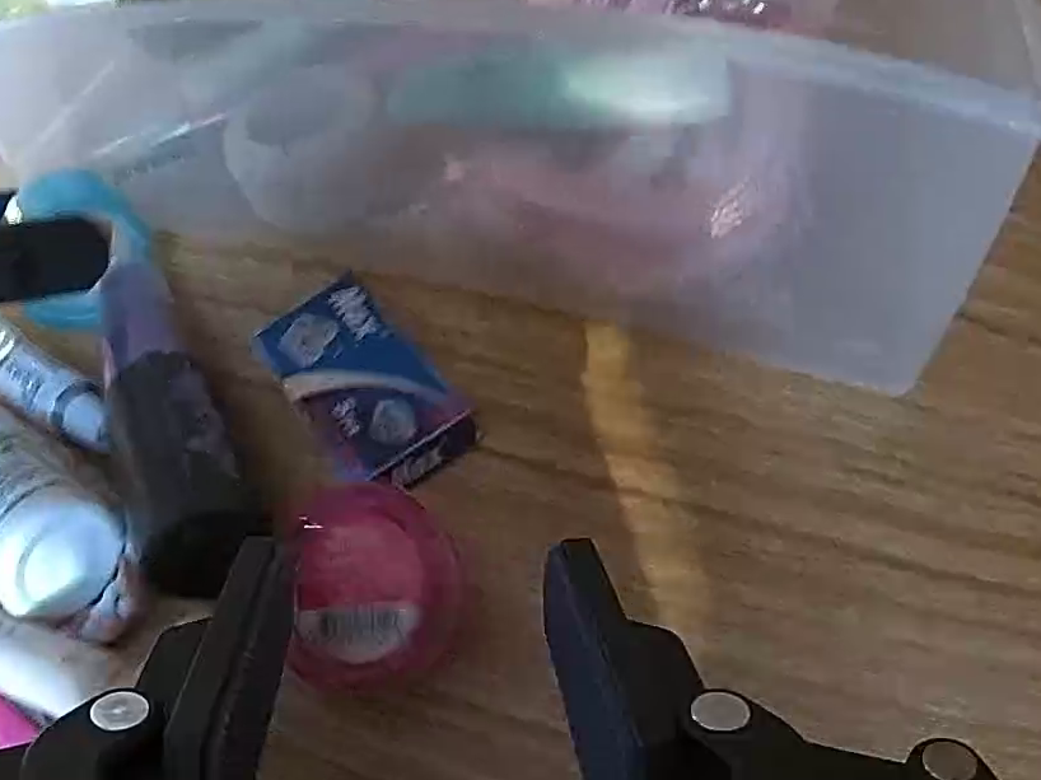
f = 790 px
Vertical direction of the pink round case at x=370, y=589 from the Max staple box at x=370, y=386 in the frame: down
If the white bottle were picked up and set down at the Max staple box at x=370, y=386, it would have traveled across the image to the right.
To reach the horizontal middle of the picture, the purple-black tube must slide right.
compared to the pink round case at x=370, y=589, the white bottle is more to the left in this shot.
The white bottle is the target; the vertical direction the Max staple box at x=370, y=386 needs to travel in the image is down.
